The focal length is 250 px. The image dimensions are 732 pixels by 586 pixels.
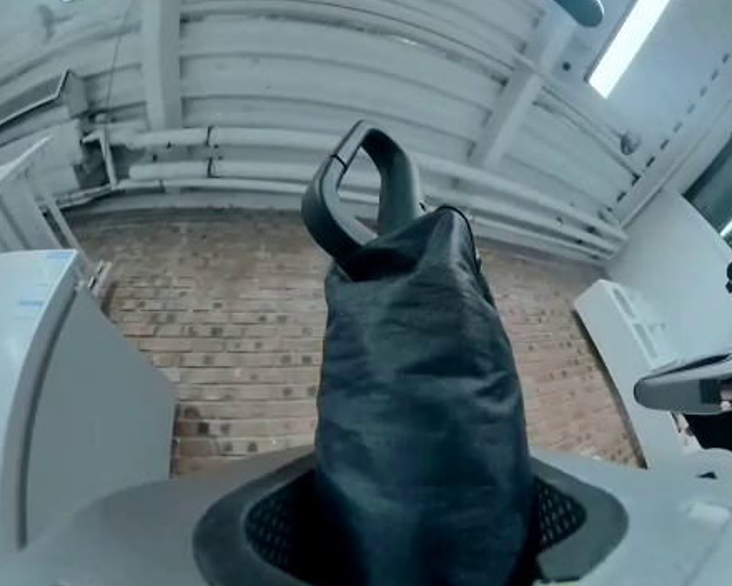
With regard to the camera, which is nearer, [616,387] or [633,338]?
[633,338]

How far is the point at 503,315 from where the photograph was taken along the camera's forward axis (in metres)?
1.256

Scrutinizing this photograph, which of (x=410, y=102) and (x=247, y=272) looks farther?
(x=410, y=102)

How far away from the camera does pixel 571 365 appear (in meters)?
1.121

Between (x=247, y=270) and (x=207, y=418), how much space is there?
2.129 ft

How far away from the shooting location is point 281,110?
4.446ft

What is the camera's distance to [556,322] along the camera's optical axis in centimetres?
132.4

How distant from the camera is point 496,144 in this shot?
133.4cm

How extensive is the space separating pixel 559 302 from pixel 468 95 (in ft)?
4.990

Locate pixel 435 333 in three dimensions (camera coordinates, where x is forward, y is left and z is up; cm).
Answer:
(7.6, -2.1, -1.3)

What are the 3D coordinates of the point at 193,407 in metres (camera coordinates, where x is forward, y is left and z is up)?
(0.746, 0.595, -0.363)

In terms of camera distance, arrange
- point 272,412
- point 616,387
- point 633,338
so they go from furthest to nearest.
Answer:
1. point 616,387
2. point 633,338
3. point 272,412

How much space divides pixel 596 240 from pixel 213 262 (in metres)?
2.862

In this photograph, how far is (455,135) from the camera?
1503 millimetres

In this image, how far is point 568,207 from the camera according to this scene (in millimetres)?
1500

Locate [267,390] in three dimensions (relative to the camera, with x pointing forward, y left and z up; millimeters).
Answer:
(831, 351, -328)

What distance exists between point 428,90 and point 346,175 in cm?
74.5

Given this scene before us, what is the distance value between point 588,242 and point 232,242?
278.6 cm

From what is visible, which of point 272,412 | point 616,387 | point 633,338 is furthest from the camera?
point 616,387

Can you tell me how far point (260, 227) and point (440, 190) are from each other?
1030mm

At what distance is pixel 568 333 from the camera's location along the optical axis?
127.9 centimetres

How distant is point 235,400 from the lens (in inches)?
31.06
